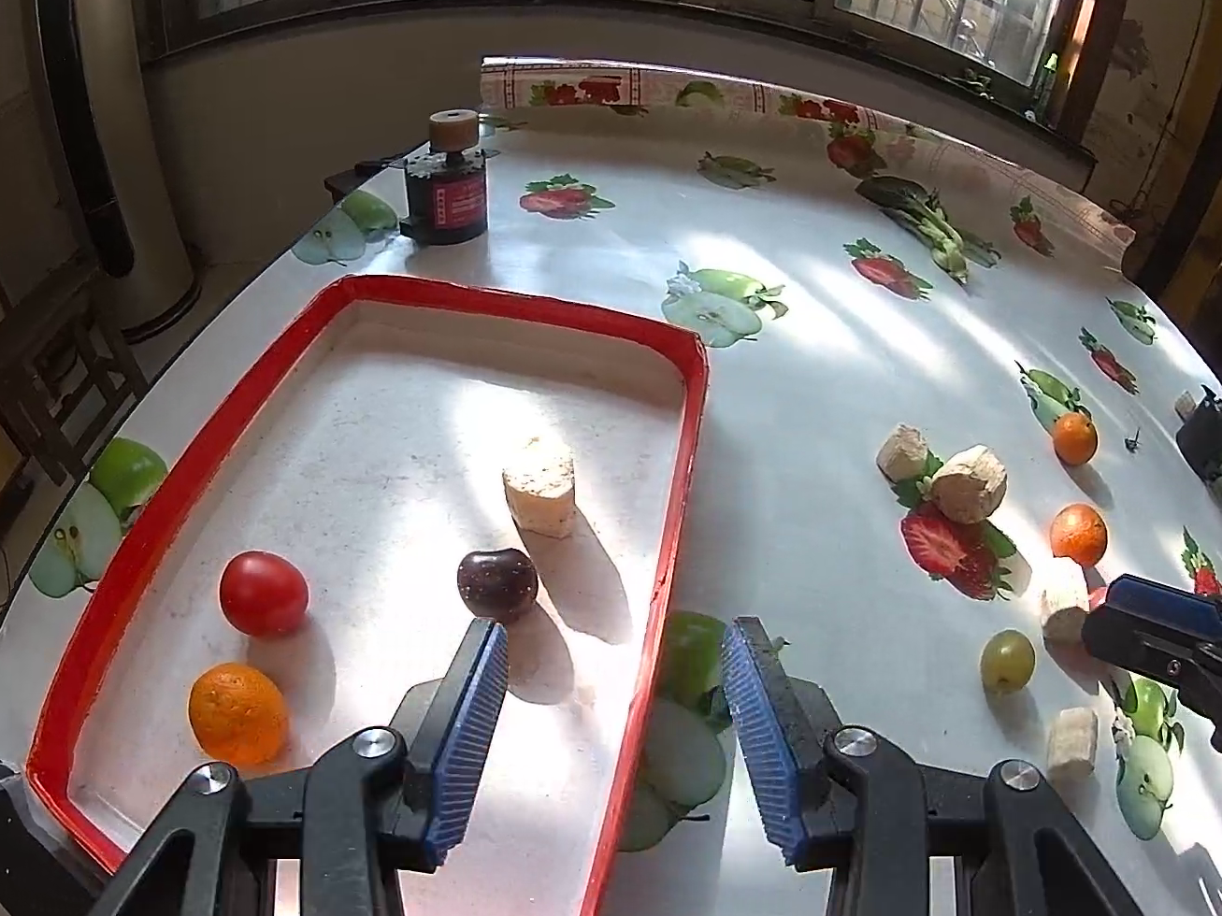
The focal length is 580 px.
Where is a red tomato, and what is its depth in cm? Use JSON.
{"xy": [265, 593], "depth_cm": 17.2}
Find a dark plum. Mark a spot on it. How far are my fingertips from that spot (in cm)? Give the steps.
Where the fingertips would meet: at (612, 633), depth ≈ 13.1 cm
Dark plum: at (498, 583), depth ≈ 18.8 cm
Forward = object depth - fingertip depth = 18.8 - 13.1 = 5.7 cm
Right of the fingertips ≈ -3.8 cm
Down from the fingertips ≈ -0.1 cm
Straight-line distance = √(forward² + right² + down²) = √(5.7² + (-3.8)² + (-0.1)²) = 6.9 cm
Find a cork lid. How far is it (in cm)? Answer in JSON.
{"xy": [452, 132], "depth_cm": 31.3}
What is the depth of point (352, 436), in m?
0.25
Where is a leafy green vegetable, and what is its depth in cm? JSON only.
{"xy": [924, 221], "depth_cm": 46.9}
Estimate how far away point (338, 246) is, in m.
0.34
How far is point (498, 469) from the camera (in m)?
0.25
